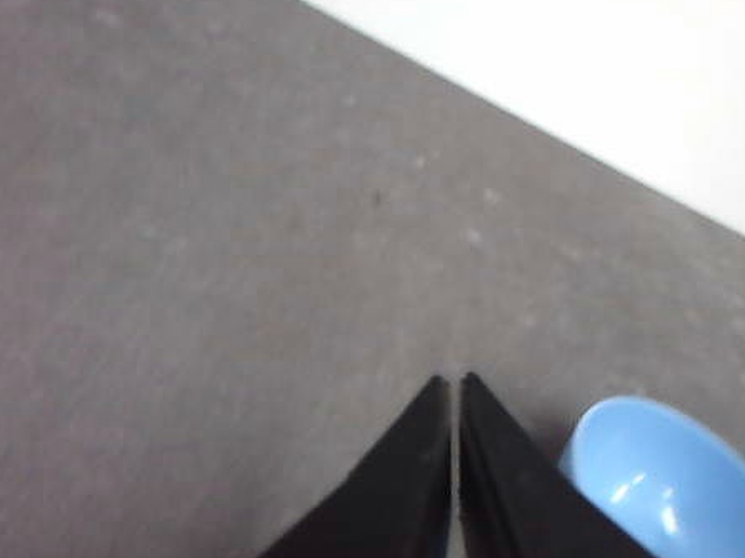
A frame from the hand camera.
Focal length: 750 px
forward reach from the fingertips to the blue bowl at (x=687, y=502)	20.8 cm
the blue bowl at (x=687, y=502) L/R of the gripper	right
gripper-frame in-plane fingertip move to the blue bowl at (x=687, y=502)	right 11.7 cm, then down 20.2 cm
